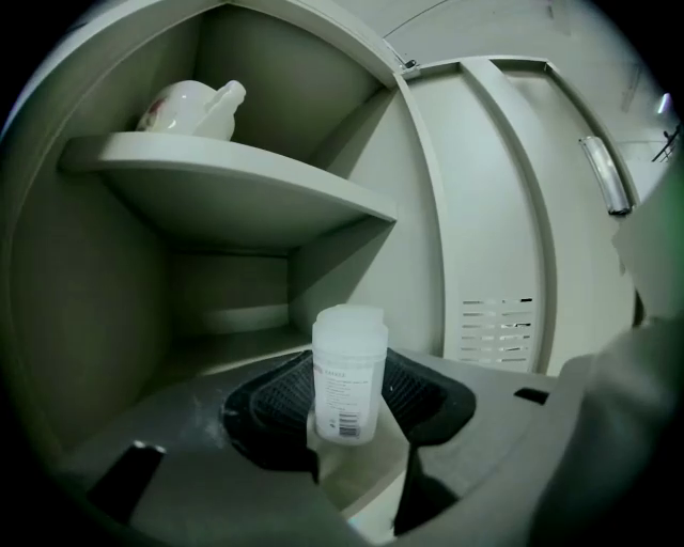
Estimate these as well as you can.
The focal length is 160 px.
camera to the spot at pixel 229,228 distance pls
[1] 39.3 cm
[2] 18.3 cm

[2] 18.3 cm

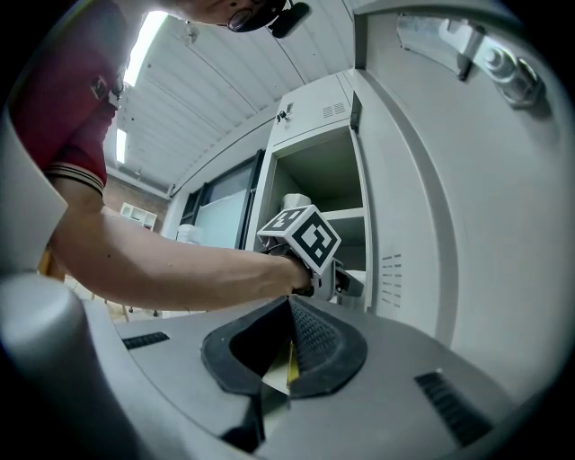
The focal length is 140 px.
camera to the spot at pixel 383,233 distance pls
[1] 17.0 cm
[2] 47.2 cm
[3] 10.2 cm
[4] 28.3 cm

[1] 17.0 cm

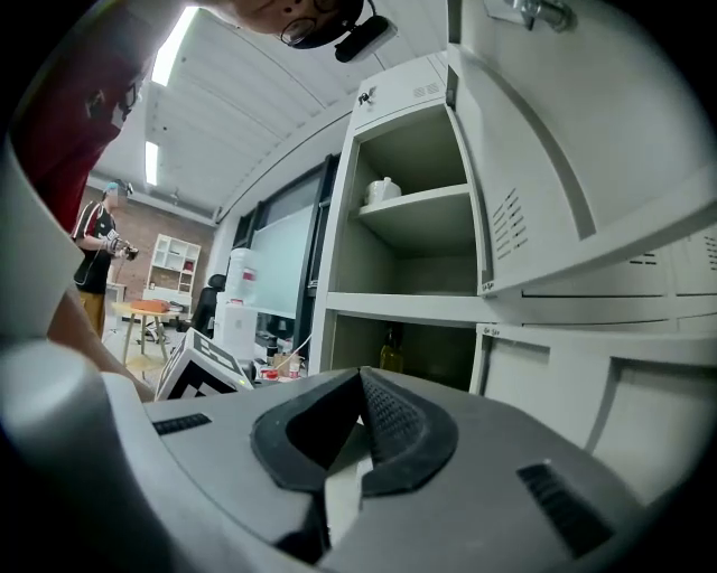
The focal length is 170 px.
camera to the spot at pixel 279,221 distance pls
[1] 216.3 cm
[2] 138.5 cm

[1] 216.3 cm

